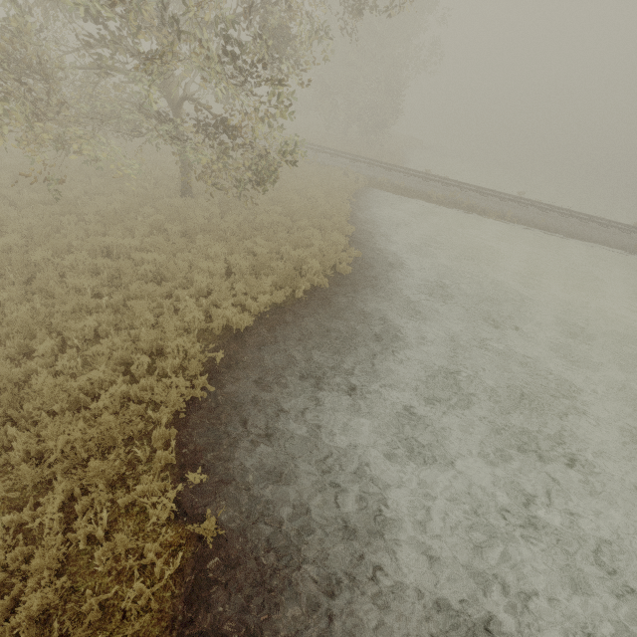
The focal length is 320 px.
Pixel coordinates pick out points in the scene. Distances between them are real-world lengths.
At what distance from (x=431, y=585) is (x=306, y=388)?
3986mm

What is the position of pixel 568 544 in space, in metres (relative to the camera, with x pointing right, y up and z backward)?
(4.54, -4.11, -5.78)

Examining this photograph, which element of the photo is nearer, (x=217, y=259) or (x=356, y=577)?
(x=356, y=577)

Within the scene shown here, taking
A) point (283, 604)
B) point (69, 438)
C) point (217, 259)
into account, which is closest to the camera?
point (283, 604)

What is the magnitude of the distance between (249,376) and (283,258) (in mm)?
5698

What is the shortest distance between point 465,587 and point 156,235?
11857 mm

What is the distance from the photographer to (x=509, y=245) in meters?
18.7

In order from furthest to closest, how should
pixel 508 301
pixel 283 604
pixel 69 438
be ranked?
pixel 508 301 > pixel 69 438 > pixel 283 604

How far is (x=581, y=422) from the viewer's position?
8.29 metres

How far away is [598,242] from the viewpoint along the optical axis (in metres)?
21.2

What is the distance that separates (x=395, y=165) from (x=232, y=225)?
59.2ft

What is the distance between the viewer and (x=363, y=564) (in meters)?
4.86

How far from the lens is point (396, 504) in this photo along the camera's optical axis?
5.69 meters

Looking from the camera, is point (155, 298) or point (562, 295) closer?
point (155, 298)

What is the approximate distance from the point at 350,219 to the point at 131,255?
10.5m

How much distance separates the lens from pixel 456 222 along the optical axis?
1994cm

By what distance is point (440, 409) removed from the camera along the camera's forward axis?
7609 mm

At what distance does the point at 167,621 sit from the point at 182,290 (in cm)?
674

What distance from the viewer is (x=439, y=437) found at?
6.99m

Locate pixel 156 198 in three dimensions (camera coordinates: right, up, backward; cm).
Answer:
(-657, 487, -1295)

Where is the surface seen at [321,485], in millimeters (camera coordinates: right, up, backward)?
(62, -2969, -5672)

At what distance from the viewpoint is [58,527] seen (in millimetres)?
4301

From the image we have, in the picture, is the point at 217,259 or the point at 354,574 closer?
the point at 354,574
